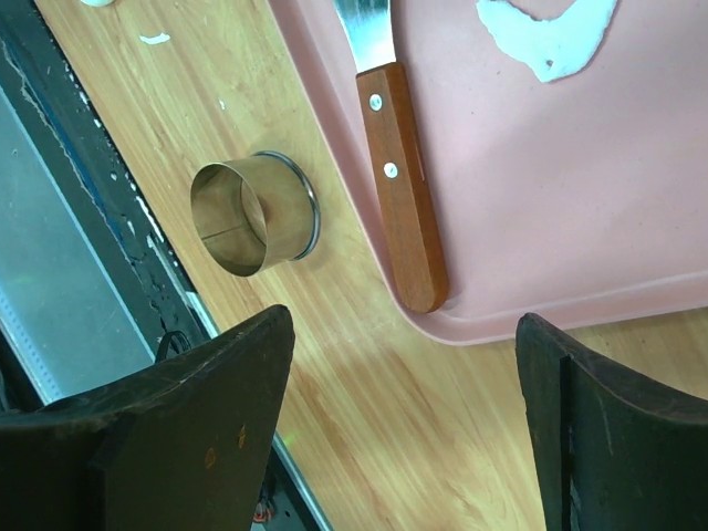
If the image were flipped vertically, which would be further left, the small dough scrap seen at x=554, y=44 or the reddish wooden handle seen at x=414, y=243? Format: JSON
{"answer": "the reddish wooden handle"}

Which way should the gripper drift, left or right, to bump into the pink tray seen at x=668, y=183? Format: JSON
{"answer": "right"}

If you scatter-plot the objects' pixel coordinates on matplotlib's default y-up axes without inverting them, which of the reddish wooden handle seen at x=414, y=243 or the small dough scrap seen at x=554, y=44 is plotted higher? Format: JSON
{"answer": "the reddish wooden handle"}

So that the arms' paths don't cross, which object should the left-hand arm in the image handle, the reddish wooden handle seen at x=414, y=243 or the small dough scrap seen at x=554, y=44? Format: JSON
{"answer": "the reddish wooden handle"}

